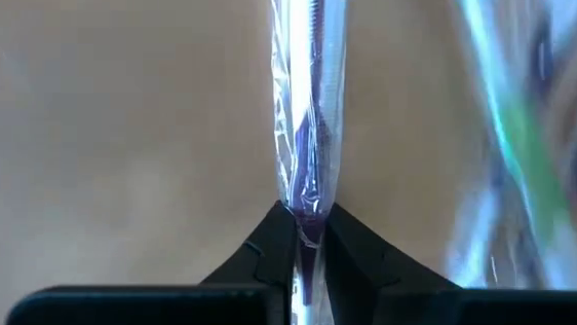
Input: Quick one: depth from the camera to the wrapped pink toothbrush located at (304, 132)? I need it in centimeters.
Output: It's 8.9 cm away.
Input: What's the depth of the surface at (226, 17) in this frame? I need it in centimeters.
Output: It's roughly 8.5 cm from the lens.
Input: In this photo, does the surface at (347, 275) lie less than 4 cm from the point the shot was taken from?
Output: No.
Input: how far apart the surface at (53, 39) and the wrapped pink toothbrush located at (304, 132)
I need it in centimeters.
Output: Looks like 6.6 cm.
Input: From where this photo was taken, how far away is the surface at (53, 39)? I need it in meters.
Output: It's about 0.078 m away.
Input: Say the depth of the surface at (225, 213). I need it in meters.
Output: About 0.102 m.
